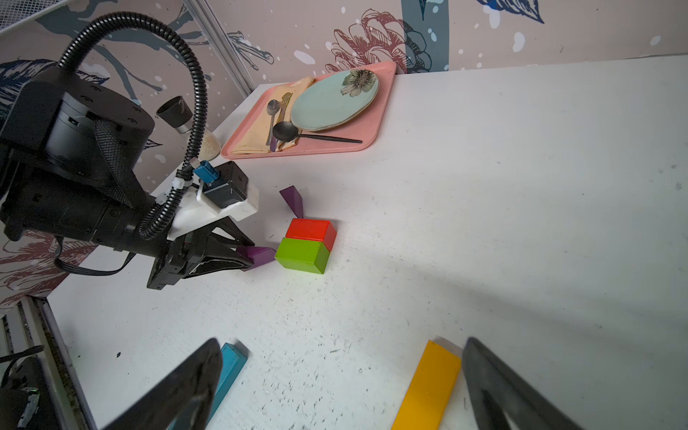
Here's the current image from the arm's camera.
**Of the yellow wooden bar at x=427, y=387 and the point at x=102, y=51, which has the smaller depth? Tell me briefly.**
The yellow wooden bar at x=427, y=387 is the nearer one.

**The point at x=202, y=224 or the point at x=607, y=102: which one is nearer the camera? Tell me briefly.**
The point at x=202, y=224 is closer to the camera.

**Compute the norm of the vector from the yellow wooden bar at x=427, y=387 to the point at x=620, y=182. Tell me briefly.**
~28.0 cm

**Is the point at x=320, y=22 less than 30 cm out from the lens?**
No.

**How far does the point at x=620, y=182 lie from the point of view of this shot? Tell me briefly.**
Around 25.2 cm.

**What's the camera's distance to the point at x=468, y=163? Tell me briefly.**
About 32.9 cm.

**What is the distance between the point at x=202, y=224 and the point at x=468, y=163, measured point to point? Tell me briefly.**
Roughly 33.3 cm in a straight line.

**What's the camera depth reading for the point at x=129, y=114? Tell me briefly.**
About 20.3 cm.

